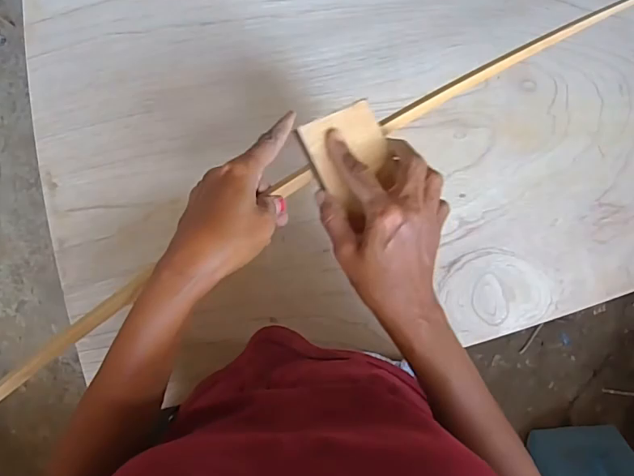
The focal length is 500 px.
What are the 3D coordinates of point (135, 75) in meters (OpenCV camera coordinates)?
(-0.206, -0.196, 0.538)

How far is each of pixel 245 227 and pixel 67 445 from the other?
194 millimetres

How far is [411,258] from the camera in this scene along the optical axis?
34.0 centimetres

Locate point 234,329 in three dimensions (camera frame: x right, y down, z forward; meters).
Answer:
(-0.086, 0.095, 0.511)

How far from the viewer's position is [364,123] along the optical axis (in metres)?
0.39

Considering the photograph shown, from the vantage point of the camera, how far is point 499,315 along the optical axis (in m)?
0.56

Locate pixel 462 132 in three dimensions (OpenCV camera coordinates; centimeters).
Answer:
(17.9, -13.3, 58.9)

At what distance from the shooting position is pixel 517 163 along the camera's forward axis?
59.0cm

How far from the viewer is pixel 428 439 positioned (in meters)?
0.25

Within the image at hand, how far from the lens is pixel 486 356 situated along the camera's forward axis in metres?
1.32

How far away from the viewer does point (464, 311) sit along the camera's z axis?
558 mm

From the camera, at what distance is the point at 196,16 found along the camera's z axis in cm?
55.9

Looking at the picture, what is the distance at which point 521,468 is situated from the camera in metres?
0.34
